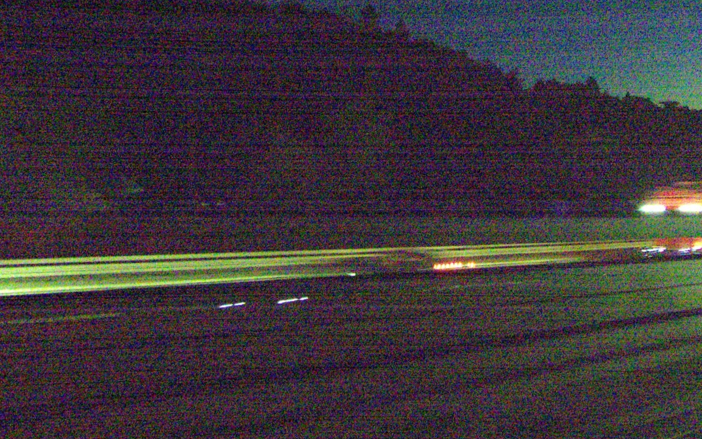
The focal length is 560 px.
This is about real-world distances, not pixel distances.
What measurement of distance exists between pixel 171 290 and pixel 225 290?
0.72ft

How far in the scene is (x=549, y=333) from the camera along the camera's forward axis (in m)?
3.68

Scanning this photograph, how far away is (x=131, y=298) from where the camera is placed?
7.39 ft

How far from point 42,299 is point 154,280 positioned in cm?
40

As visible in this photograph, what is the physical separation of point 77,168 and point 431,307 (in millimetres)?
43701

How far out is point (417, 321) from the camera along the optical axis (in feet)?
9.53

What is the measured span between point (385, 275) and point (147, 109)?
81.2 meters

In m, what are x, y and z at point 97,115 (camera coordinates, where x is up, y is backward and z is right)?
(7.50, -42.64, -19.00)

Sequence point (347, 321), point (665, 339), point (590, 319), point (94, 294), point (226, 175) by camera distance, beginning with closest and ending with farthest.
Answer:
1. point (94, 294)
2. point (347, 321)
3. point (590, 319)
4. point (665, 339)
5. point (226, 175)

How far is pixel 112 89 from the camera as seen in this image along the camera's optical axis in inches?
3074

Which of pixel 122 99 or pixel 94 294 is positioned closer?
pixel 94 294

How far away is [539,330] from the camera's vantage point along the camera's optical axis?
3.27 metres

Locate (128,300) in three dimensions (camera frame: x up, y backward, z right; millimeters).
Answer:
(-299, -2202, -852)

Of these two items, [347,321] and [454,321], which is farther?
[454,321]

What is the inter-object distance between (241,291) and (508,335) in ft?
5.31

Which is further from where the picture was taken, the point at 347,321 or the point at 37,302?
the point at 347,321

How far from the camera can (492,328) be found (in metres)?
3.16

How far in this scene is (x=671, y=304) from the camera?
3961mm

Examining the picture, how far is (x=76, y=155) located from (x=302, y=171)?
1820 cm

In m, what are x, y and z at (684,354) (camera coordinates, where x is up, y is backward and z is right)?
(-0.94, -3.98, 2.41)

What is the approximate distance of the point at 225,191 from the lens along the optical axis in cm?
7263

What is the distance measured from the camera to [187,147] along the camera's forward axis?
80160 millimetres

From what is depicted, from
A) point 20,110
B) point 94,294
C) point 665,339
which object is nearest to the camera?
point 94,294
